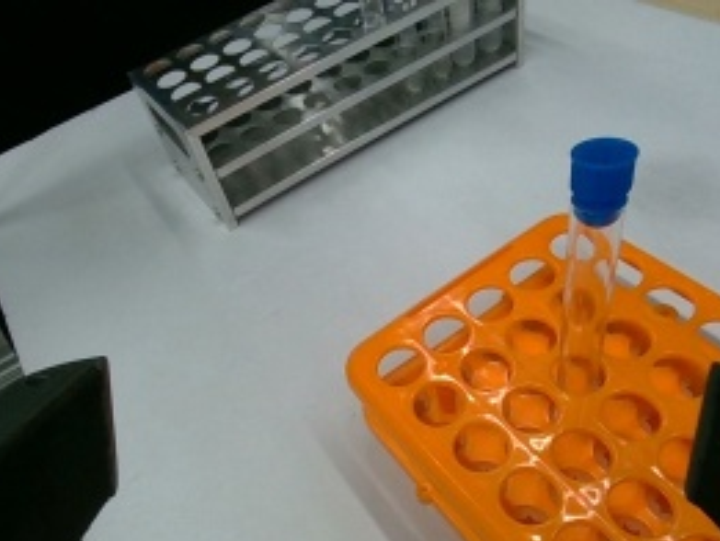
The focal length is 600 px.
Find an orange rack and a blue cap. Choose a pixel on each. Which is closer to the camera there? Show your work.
Orange rack: pixel (547, 467), depth ≈ 18.8 cm
Blue cap: pixel (600, 155), depth ≈ 15.3 cm
Depths: 15.3 < 18.8
Closer to the camera: blue cap
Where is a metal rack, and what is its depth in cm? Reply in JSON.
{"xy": [293, 86], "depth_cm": 35.8}
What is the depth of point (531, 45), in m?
0.44
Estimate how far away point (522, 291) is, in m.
0.23
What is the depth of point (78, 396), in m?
0.08
